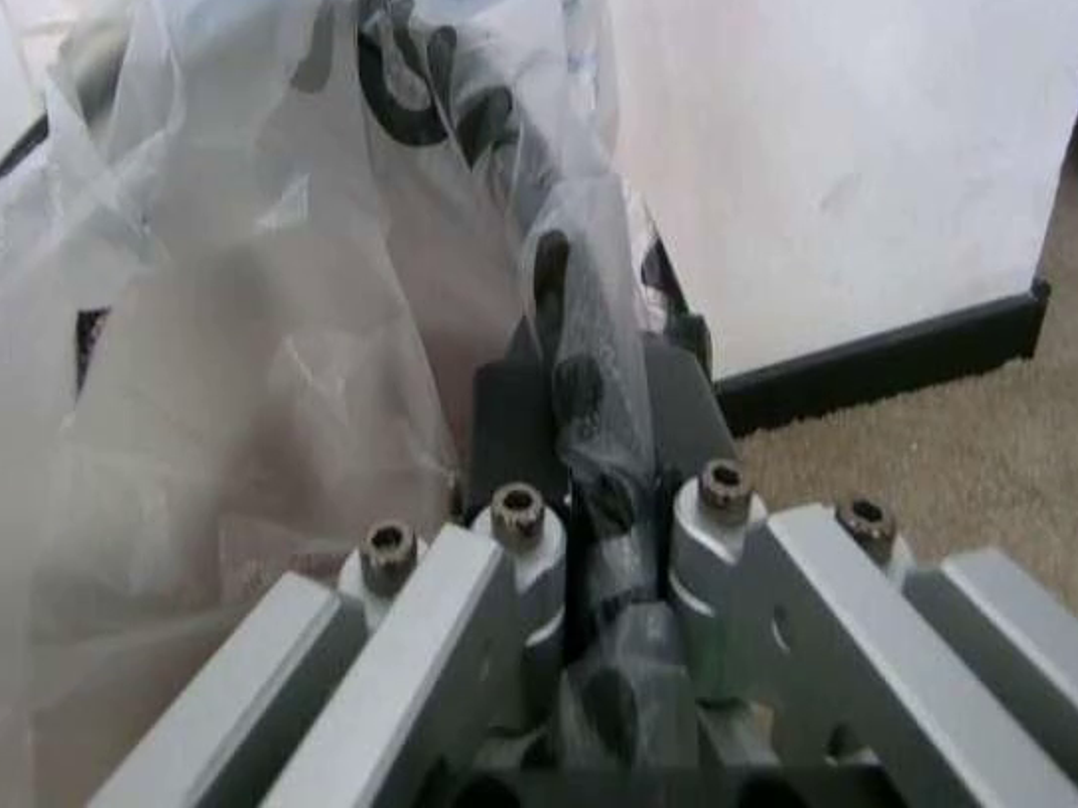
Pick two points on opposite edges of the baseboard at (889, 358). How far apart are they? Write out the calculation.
Real span ≈ 4.8 cm
Endpoints: (881, 334), (900, 392)
Apparent span = sqrt((900 - 881)^2 + (392 - 334)^2) = 61 px
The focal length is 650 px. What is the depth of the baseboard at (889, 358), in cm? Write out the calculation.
Depth = focal length * real span / apparent span = 650 * 4.8 / 61 = 51.1 cm
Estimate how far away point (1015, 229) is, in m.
0.490
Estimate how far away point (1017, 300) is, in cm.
51.7
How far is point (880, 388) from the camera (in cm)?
53.4
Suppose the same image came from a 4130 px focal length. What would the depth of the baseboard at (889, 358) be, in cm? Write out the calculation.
Depth = focal length * real span / apparent span = 4130 * 4.8 / 61 = 325.0 cm
